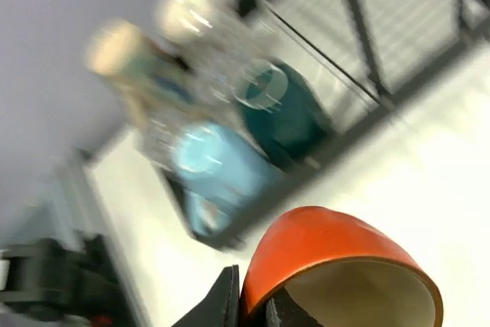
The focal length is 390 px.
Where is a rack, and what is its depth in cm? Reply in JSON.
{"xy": [332, 36], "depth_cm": 48.7}
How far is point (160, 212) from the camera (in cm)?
54.7
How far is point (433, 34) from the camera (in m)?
0.432
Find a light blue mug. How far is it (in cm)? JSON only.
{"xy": [222, 172], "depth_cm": 36.3}
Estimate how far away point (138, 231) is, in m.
0.555
